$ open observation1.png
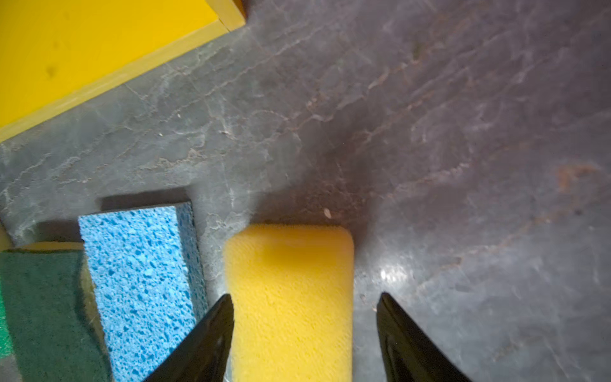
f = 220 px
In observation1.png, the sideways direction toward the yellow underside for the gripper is left.
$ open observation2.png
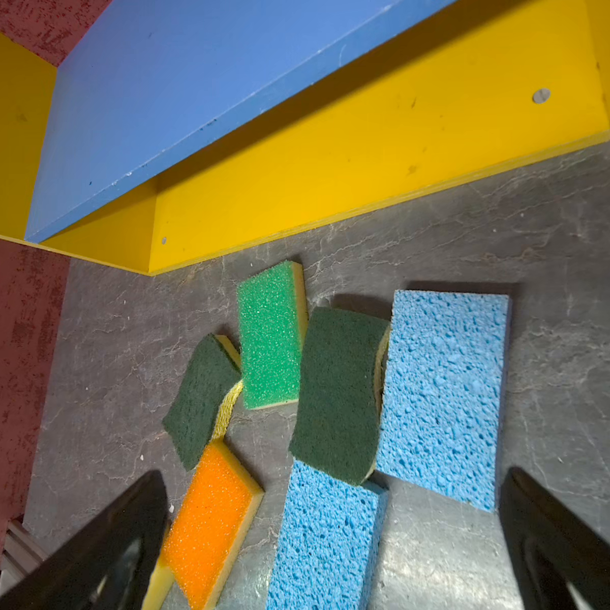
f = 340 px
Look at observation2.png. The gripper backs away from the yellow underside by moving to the left.
